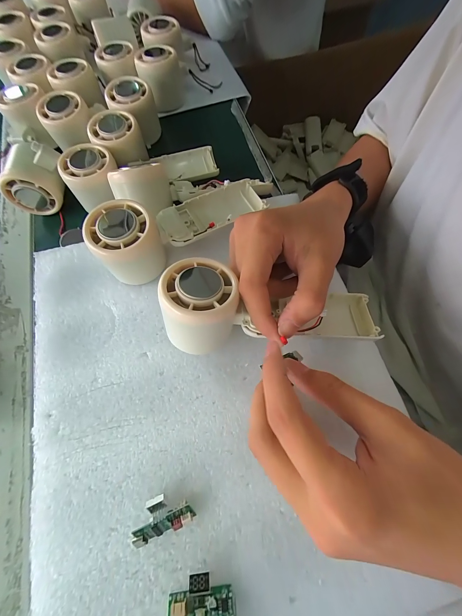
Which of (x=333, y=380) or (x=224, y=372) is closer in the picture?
(x=333, y=380)

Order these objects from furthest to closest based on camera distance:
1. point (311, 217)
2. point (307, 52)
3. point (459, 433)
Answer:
point (307, 52), point (459, 433), point (311, 217)

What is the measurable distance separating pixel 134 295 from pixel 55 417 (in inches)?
4.47

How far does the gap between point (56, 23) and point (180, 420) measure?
1.857 feet

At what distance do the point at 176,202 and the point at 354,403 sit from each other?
0.245m

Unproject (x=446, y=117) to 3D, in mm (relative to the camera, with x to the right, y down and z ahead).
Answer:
(163, -144, 192)

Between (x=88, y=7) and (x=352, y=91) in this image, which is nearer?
(x=88, y=7)

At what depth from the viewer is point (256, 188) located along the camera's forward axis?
0.276 m

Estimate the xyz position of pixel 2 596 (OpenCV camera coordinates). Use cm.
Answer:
(-16.1, 20.3, 17.9)

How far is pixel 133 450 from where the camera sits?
18.2cm

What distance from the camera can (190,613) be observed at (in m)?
0.145

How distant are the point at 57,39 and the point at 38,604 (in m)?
0.600

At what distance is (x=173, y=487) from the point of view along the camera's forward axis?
172 mm

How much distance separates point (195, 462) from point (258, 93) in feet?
2.470

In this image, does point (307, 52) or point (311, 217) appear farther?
point (307, 52)

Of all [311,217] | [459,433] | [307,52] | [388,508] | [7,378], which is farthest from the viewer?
[307,52]

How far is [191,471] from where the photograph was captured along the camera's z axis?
0.176m

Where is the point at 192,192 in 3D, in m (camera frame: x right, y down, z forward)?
(-0.039, -0.118, 0.257)

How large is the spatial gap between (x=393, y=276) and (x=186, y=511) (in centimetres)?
28.9

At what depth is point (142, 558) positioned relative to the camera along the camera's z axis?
16.0 cm

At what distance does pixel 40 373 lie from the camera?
0.206 meters

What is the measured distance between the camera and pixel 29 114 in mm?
301

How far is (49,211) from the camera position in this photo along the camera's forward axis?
30.0 centimetres
